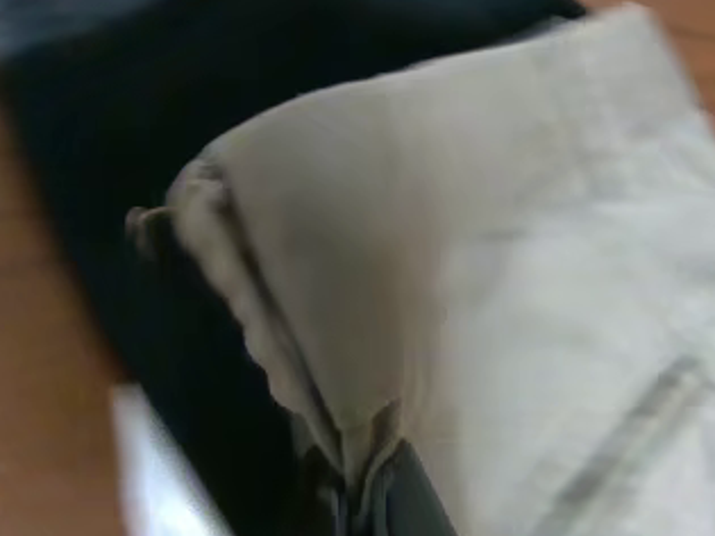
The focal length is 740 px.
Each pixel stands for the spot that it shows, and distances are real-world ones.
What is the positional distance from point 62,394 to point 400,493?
0.153 m

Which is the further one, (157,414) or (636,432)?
(636,432)

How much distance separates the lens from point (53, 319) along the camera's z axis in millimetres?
209

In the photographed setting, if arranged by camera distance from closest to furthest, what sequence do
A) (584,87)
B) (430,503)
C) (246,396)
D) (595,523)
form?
1. (430,503)
2. (246,396)
3. (595,523)
4. (584,87)

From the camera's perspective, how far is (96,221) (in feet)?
0.710

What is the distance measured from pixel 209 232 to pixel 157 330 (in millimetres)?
32

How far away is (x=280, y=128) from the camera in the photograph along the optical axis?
226 mm

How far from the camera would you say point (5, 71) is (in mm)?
220

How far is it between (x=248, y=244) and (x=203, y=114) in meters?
0.053

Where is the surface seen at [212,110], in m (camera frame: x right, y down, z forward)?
(-0.047, -0.051, 0.235)

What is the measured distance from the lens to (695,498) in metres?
0.252

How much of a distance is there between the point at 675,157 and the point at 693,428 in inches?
4.34

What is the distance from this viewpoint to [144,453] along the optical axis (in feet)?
0.685

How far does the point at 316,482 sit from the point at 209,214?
138 mm

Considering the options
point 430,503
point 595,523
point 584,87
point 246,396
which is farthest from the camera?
point 584,87

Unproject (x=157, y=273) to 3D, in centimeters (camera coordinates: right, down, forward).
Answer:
(-5.8, 0.1, 21.5)

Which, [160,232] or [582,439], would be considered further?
[582,439]

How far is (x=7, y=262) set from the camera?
20.8 cm

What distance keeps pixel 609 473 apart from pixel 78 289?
0.578ft

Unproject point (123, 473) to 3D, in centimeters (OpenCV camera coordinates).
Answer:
(-6.4, 5.6, 20.5)

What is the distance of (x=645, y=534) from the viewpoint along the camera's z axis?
9.54 inches

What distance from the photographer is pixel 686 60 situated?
32.5cm

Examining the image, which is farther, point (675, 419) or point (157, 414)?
point (675, 419)
